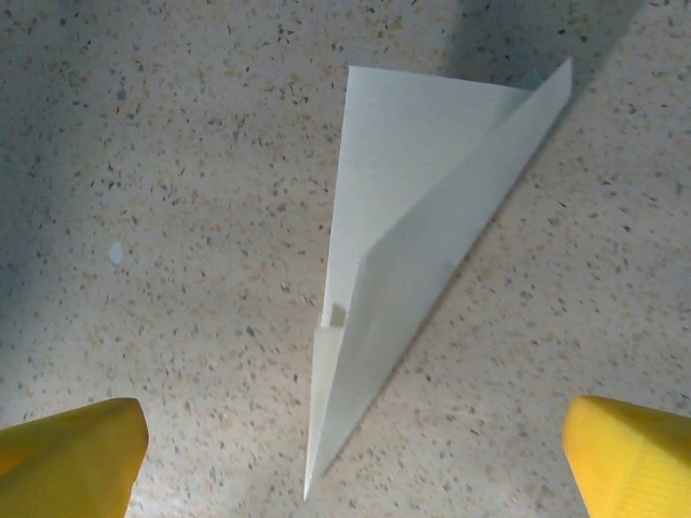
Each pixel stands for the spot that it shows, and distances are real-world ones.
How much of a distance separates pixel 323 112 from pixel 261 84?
1.12 inches

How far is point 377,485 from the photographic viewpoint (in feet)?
0.648

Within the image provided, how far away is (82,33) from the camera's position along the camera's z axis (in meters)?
0.180

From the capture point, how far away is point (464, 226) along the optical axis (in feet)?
0.533

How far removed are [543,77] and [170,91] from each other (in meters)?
0.152

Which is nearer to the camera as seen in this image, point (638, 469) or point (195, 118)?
point (638, 469)

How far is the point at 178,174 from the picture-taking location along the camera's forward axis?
18.5 centimetres

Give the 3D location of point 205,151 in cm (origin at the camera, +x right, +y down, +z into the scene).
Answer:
(-6.1, -4.8, 18.2)

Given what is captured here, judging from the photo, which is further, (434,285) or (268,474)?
(268,474)

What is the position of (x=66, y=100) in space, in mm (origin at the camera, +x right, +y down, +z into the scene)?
(-125, -72, 186)

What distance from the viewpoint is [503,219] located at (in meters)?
0.170

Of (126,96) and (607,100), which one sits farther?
(126,96)

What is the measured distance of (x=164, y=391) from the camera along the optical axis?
204 mm

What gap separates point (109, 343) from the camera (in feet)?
0.667

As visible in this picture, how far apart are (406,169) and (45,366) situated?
20.1 cm

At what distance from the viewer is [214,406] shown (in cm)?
20.2

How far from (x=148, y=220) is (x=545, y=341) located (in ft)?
0.595
